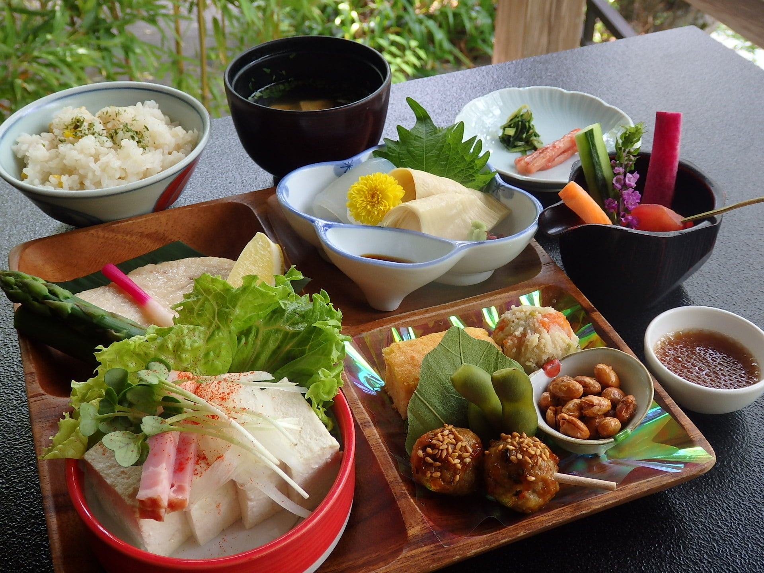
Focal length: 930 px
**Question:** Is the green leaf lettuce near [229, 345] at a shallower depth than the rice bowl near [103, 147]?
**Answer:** yes

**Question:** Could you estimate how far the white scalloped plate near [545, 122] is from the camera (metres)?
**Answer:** ~0.660 metres

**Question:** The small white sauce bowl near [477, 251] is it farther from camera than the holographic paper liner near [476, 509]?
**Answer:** yes

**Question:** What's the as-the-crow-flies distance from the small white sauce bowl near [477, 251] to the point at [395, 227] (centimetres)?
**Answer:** ~4.7 centimetres

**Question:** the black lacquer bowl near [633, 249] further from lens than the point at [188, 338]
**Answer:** yes

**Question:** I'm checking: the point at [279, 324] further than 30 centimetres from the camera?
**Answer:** yes

